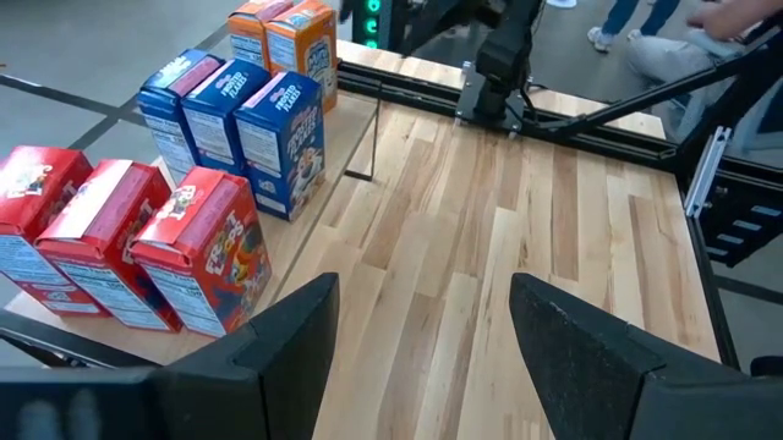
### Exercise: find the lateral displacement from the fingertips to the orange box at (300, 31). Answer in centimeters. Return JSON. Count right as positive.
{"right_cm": -10.7}

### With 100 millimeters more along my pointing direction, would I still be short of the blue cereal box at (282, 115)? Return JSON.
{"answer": true}

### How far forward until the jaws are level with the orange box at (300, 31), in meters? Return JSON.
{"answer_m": 0.347}

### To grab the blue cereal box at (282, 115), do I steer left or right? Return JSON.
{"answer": "left"}

